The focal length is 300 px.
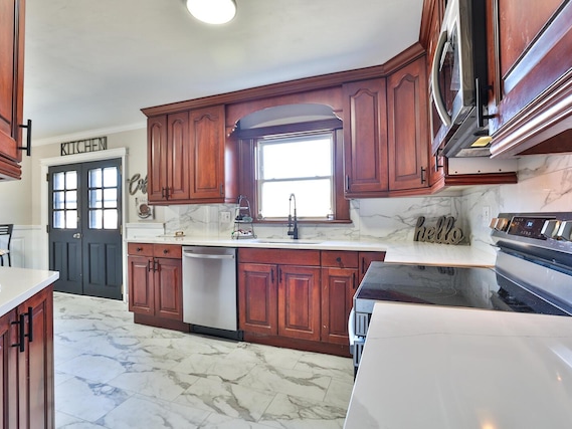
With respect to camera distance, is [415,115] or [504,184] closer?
[504,184]

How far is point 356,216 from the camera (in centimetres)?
291

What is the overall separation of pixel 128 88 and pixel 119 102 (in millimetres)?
458

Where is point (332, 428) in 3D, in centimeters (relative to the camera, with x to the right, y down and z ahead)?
(24, 113, 158)

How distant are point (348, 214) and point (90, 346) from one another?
8.57ft

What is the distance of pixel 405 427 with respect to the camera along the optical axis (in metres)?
0.34

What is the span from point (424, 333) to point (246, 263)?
6.99 feet

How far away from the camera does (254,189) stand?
10.8 ft

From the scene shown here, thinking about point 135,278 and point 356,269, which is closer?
point 356,269

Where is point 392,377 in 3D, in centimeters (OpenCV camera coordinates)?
(16, 25, 45)

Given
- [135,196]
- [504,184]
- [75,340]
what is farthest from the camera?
[135,196]

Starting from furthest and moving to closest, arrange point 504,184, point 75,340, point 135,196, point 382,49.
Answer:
point 135,196 > point 75,340 > point 382,49 > point 504,184

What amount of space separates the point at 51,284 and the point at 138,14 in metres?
1.62

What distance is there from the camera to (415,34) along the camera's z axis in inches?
80.9

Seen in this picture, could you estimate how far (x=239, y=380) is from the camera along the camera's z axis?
2.05 meters

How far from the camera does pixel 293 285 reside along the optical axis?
253 cm

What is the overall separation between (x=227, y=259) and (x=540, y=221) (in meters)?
2.20

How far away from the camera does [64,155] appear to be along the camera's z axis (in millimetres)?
4434

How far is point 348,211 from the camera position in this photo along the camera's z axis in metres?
2.94

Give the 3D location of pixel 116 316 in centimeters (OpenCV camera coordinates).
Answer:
(-193, 117, 338)

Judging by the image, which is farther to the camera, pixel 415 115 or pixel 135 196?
pixel 135 196

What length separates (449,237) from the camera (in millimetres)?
2391

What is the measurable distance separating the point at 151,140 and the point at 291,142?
1609mm
